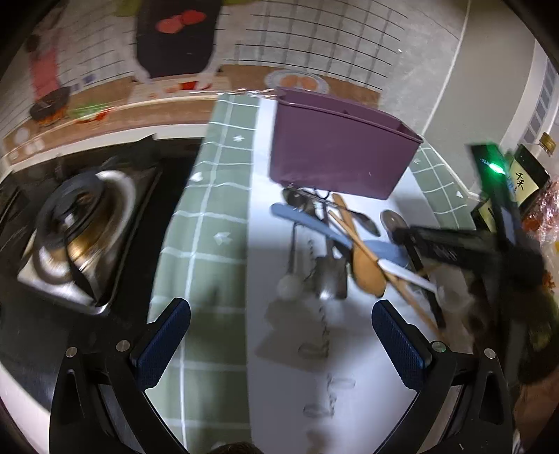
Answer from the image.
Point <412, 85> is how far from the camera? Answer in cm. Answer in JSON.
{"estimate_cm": 29.9}

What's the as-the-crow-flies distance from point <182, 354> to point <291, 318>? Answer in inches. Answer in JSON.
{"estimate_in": 3.5}

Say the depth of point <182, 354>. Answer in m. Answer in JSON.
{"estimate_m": 0.126}

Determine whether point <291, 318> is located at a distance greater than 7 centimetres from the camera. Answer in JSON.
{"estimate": true}

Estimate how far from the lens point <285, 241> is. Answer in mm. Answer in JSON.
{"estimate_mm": 208}

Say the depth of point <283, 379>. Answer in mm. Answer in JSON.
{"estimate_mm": 132}

